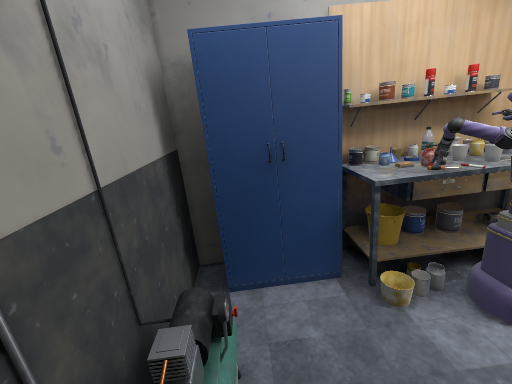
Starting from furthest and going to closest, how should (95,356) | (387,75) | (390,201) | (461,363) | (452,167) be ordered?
(390,201) > (387,75) > (452,167) > (461,363) > (95,356)

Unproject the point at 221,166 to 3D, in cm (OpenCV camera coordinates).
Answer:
(-22.8, -16.9, 163.0)

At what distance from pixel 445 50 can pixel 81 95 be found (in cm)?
248.0

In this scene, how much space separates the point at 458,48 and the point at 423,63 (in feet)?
0.95

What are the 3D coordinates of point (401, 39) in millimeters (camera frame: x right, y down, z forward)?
(1116, -1170, 1888)

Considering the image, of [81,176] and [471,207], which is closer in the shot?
[81,176]

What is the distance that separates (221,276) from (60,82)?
5.806 ft

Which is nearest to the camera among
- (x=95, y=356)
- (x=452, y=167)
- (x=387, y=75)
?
(x=95, y=356)

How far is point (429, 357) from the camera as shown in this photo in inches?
50.66

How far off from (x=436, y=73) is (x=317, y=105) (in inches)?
47.60

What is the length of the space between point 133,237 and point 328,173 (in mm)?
1249

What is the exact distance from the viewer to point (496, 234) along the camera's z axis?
1.46 metres

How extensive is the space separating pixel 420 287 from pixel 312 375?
96.5 centimetres

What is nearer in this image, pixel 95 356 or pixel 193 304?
pixel 95 356

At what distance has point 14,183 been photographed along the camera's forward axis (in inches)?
22.29

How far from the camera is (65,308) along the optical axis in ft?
2.19

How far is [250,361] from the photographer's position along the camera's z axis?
136.6 cm

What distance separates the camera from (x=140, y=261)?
1.14 metres

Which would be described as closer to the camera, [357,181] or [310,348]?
[310,348]

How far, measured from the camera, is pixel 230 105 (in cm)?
152.5

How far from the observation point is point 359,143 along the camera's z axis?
2.10 meters

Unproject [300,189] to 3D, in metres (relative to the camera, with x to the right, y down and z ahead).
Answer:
(0.310, -0.017, 1.715)

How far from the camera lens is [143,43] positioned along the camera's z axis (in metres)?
1.53
